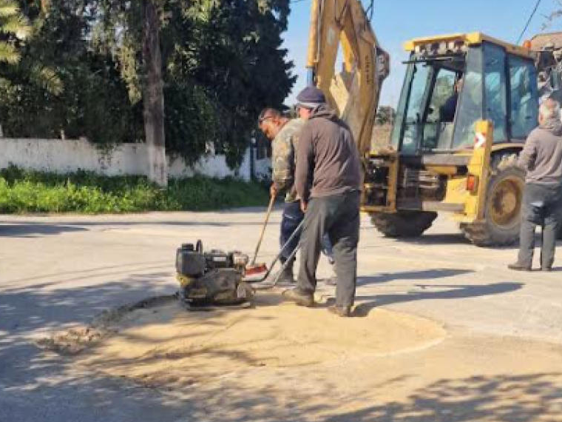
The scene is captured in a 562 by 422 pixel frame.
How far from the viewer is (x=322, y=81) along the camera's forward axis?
32.2 ft

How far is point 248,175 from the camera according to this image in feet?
92.9

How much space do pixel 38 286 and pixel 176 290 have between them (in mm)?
1417

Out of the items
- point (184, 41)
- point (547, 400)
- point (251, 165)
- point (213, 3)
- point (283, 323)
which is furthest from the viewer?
point (251, 165)

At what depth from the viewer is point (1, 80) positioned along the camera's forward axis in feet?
58.6

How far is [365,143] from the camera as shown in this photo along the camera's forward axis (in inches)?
426

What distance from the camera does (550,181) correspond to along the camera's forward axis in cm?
820

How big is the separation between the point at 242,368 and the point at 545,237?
5.32m

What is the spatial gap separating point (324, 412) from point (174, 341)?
62.4 inches

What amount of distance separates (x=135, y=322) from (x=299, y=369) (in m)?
1.68

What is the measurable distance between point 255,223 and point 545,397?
38.9ft

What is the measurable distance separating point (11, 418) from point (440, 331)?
3.25 meters

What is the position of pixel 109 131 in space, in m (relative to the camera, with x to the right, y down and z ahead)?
(-5.08, -2.35, 20.13)

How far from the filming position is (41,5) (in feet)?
56.4

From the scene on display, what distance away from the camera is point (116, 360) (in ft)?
15.1

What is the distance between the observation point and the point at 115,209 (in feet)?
59.4

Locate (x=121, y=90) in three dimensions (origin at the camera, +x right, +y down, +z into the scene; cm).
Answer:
(-474, -357, 2030)

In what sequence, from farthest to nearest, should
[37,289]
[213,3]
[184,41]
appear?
[184,41], [213,3], [37,289]

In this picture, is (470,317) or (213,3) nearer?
(470,317)

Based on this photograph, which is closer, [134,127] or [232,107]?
[134,127]

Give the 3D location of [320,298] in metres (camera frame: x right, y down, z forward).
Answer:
(0.37, 0.82, 6.33)

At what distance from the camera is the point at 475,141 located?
10.3 metres

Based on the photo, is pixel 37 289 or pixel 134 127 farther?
pixel 134 127
